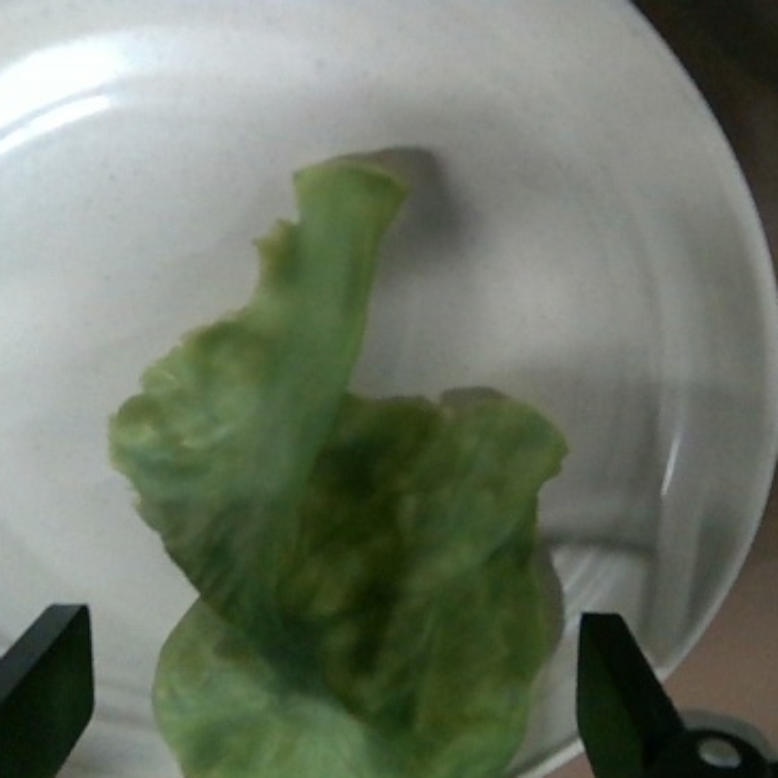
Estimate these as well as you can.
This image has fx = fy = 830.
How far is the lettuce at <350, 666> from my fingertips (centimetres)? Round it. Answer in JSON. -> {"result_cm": 3}
